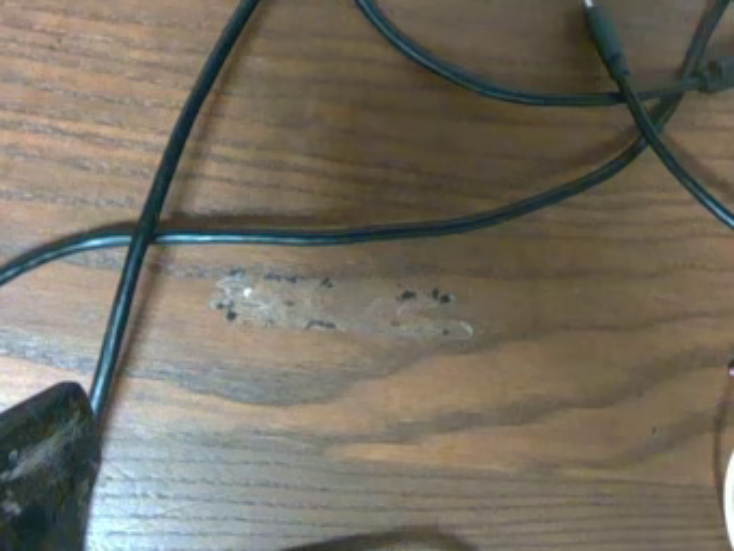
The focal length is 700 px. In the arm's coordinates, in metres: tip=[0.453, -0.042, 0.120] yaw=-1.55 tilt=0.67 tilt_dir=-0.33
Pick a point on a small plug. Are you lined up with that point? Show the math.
Small plug: pixel (730, 72)
Spot straight below the gripper: (328, 390)
Gap right in the image ~ 0.141 m
Gap up in the image ~ 0.112 m
Image right, in the arm's axes = (cos(yaw), sin(yaw)) = (cos(-1.55), sin(-1.55)) = (0.021, -1.000)
Image up, in the arm's axes = (-sin(yaw), cos(yaw)) = (1.000, 0.021)
Move = gap right * image right + gap up * image up = 0.141 * (0.021, -1.000) + 0.112 * (1.000, 0.021) = (0.115, -0.139) m
Target = tip + move = (0.453, -0.042) + (0.115, -0.139) = (0.568, -0.181) m
Distance to move = sqrt(0.115**2 + (-0.139)**2) = 0.180 m
Lined up (within 0.02 m)? 0.180 >= 0.02, so no
